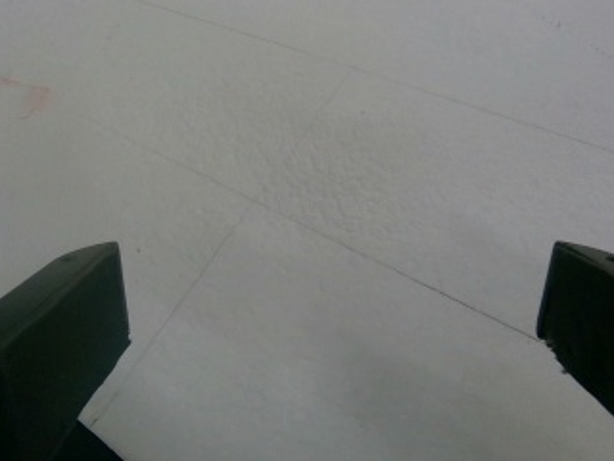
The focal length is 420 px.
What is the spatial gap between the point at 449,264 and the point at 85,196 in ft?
0.561

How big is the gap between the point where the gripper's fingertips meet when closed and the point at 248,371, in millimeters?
70

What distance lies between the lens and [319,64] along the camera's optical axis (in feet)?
0.740

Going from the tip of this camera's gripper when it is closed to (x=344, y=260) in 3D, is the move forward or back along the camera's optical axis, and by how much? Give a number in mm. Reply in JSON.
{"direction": "forward", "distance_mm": 61}

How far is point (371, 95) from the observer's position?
0.212 m

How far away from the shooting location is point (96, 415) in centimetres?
15.4

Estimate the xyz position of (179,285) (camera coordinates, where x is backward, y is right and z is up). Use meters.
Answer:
(-0.175, -0.054, -0.023)

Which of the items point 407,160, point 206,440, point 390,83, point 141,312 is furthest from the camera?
point 390,83

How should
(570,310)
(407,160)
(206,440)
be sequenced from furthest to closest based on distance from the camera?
(407,160) > (206,440) > (570,310)

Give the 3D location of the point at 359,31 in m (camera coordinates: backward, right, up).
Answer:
(-0.235, 0.029, 0.112)

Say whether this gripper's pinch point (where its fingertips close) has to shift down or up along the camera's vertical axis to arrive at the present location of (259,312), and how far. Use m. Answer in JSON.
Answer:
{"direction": "down", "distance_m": 0.026}

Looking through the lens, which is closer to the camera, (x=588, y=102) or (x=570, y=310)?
(x=570, y=310)

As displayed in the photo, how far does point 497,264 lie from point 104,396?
0.530 ft

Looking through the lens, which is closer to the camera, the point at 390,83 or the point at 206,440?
the point at 206,440

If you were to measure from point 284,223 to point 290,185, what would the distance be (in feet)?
0.065

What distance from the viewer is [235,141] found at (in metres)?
0.207

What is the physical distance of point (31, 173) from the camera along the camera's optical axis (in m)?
0.210

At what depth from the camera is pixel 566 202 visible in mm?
176

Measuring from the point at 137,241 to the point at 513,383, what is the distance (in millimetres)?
161

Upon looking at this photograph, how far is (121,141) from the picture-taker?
0.214 metres

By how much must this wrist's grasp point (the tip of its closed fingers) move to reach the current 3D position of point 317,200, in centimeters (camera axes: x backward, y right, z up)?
(-7.4, 0.0, 2.0)

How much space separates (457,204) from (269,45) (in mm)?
139

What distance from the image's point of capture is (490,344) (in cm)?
15.4

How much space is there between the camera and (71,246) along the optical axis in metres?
0.188

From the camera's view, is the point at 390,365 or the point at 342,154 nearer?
the point at 390,365

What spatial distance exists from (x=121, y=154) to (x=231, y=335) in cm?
11.3

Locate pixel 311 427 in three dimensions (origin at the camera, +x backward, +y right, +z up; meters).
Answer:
(-0.146, 0.002, -0.069)
